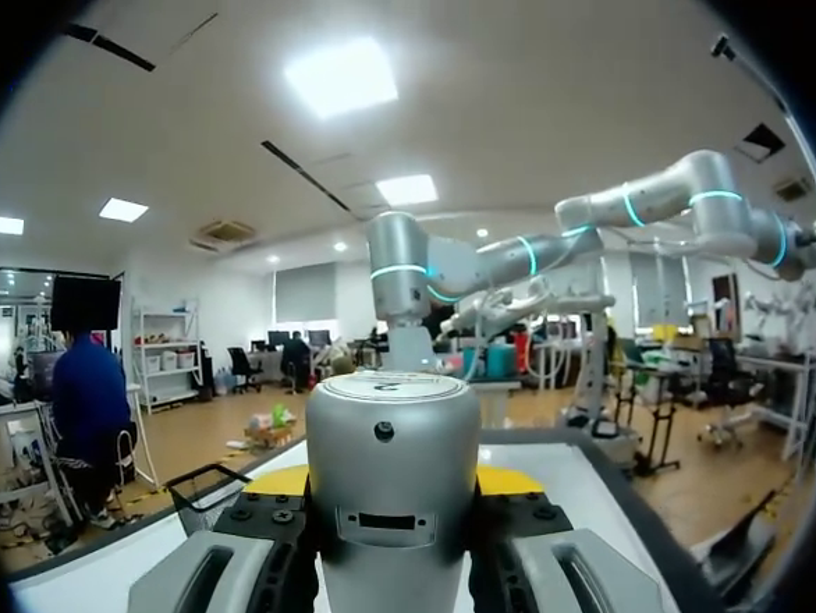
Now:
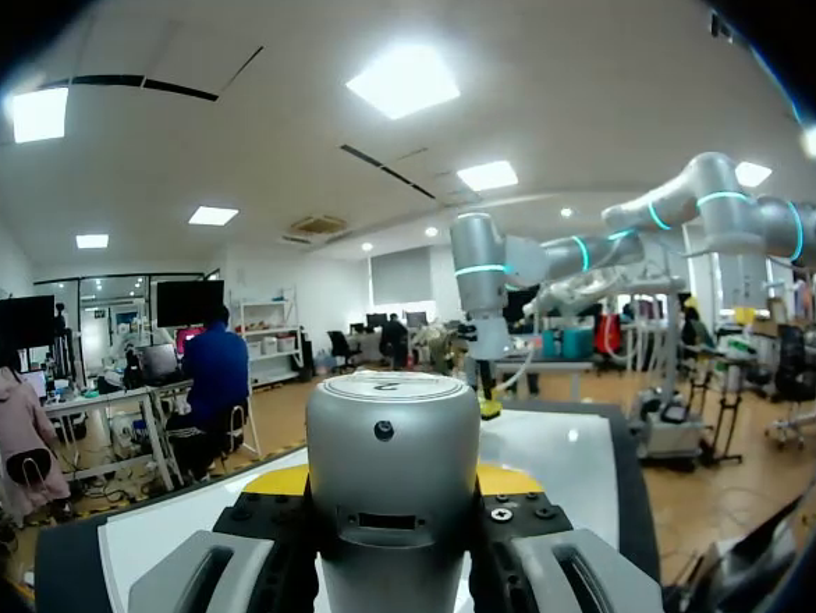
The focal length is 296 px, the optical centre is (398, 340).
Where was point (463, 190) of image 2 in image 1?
[378, 203]
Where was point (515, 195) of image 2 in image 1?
[431, 212]
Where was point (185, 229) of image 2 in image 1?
[96, 223]
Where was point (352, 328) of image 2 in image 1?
[254, 345]
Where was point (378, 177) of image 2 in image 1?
[294, 182]
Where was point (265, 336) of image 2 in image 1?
[164, 350]
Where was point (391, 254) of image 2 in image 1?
[297, 269]
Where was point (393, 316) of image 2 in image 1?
[296, 334]
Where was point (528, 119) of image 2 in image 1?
[461, 132]
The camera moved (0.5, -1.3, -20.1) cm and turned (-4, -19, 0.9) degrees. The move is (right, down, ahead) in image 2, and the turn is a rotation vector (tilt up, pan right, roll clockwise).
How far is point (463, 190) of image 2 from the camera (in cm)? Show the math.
Match in image 1: (378, 203)
Lens distortion: too large to triangulate
Depth by eye ≈ 342.3 cm
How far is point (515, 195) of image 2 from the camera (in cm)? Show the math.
Match in image 1: (431, 212)
Lens distortion: too large to triangulate
Depth by eye ≈ 347.0 cm
